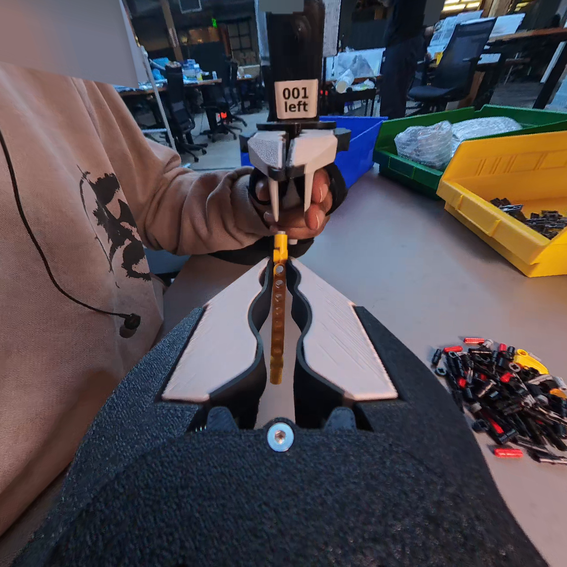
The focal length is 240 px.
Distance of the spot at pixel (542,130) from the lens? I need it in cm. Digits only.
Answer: 40.1
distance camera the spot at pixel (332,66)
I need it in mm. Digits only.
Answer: 2335
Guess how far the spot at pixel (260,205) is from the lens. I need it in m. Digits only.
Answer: 0.265
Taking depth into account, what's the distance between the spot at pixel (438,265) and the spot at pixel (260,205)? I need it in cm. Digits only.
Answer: 24.3
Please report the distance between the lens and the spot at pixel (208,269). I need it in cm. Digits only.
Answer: 34.3
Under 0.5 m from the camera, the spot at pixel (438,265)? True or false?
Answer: True
